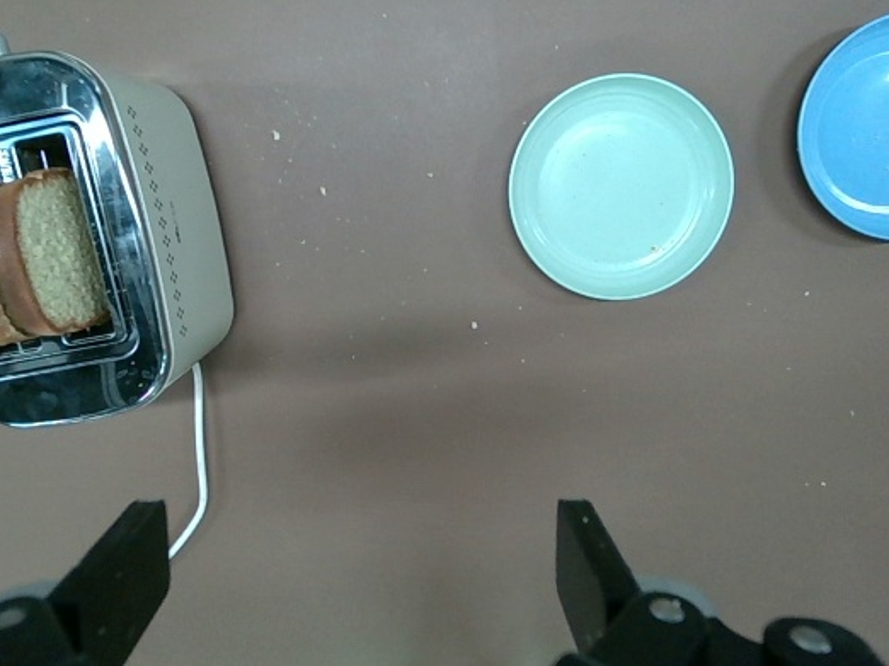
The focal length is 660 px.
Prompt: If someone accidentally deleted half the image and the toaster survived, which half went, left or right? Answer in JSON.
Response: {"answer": "right"}

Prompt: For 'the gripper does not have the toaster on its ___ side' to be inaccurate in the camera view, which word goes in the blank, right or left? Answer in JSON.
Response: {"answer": "left"}

